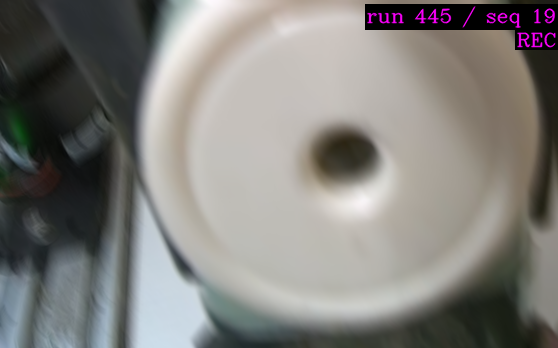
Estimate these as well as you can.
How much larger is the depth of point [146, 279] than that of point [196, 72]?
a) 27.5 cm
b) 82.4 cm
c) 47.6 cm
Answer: a) 27.5 cm
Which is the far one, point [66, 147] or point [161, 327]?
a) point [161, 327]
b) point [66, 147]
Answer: b) point [66, 147]
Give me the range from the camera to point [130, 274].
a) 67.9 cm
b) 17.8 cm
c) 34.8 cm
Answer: c) 34.8 cm
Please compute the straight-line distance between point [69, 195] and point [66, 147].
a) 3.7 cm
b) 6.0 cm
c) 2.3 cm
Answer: a) 3.7 cm
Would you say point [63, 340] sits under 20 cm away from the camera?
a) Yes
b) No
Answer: b) No
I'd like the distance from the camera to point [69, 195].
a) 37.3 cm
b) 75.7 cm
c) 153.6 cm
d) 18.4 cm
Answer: a) 37.3 cm
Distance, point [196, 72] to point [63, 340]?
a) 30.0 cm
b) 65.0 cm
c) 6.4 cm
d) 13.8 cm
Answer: a) 30.0 cm
